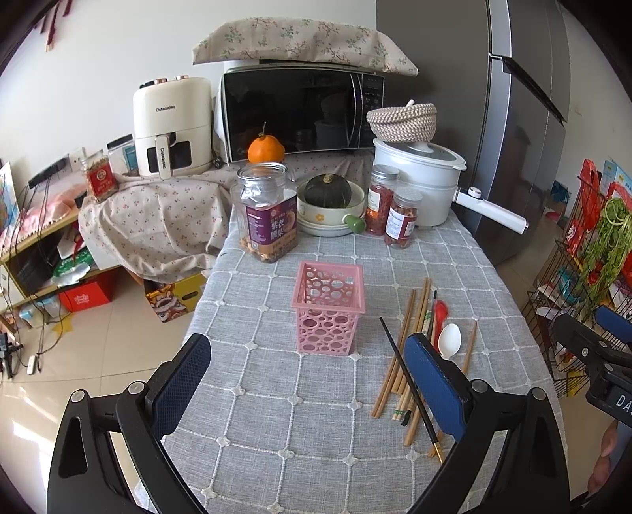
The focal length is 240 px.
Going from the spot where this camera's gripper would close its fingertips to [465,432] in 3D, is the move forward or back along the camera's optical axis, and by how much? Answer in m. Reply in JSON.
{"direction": "back", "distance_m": 0.085}

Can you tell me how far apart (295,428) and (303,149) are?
631 millimetres

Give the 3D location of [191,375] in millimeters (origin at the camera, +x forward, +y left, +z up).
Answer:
(84, 48, -44)

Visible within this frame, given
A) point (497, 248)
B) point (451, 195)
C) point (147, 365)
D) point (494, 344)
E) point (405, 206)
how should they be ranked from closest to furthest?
point (494, 344), point (405, 206), point (451, 195), point (147, 365), point (497, 248)

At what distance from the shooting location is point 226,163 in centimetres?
62.7

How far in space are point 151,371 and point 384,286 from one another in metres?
0.679

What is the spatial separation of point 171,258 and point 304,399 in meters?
0.583

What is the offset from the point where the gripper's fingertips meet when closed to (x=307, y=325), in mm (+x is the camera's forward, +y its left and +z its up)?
(135, 2, -31)

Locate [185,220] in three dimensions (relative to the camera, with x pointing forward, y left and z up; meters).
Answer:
(0.592, 0.340, 0.126)

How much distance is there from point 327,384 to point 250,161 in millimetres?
451

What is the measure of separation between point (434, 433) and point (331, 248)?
0.363 metres

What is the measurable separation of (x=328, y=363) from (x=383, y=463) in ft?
0.483

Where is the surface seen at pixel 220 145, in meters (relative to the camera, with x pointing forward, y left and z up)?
(0.596, 0.253, 0.343)

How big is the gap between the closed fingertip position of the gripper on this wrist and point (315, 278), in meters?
0.178

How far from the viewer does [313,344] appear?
0.289 m

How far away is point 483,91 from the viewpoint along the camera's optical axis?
1.340ft

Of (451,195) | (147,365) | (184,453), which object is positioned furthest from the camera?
(147,365)

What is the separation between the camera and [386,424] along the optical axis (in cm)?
22.7

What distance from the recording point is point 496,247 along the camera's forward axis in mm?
765

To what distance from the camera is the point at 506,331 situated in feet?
1.003

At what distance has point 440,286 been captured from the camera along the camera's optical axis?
0.389m

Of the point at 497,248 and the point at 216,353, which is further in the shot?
the point at 497,248

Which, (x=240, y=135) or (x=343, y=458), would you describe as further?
(x=240, y=135)

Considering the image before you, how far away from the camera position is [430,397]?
0.254ft

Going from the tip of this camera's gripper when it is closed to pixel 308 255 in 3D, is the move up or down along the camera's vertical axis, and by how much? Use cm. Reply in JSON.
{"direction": "up", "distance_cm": 5.5}

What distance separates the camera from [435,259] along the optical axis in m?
0.446

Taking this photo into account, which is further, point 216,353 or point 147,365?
point 147,365
